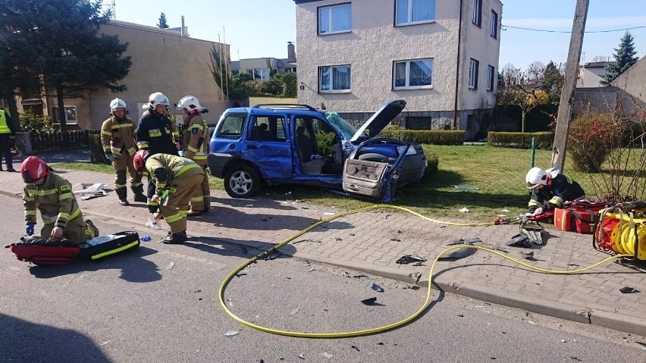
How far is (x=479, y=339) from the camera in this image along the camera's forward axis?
3.63 metres

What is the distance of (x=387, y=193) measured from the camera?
804 centimetres

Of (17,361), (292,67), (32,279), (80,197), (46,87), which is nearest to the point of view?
(17,361)

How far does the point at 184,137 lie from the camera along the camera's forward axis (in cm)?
841

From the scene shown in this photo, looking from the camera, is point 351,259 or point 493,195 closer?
point 351,259

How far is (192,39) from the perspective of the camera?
2795 centimetres

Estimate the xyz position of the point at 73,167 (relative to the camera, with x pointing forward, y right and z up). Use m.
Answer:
(13.80, -7.83, 0.43)

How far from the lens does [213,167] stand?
908 centimetres

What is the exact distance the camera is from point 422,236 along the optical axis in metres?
6.26

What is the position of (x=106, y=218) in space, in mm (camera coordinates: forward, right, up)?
(7984, -3936, -676)

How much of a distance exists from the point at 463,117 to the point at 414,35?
4.56m

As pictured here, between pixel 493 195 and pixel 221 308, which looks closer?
pixel 221 308

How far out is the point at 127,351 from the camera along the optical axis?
3480 mm

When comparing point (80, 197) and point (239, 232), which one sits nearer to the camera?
point (239, 232)

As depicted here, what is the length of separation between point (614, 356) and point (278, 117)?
6959 mm

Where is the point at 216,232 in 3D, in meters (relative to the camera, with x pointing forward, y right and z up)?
(6.79, -1.65, -0.79)

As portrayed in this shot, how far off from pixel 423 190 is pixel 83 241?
251 inches

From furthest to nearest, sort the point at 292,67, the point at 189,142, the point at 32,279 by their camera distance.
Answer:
the point at 292,67 > the point at 189,142 > the point at 32,279

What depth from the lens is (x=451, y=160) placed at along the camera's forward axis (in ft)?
45.3

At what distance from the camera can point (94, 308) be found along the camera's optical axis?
167 inches

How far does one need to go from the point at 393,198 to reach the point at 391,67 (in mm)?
14550

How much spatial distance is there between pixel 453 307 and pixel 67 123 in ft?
83.1

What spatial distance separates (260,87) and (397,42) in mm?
22199
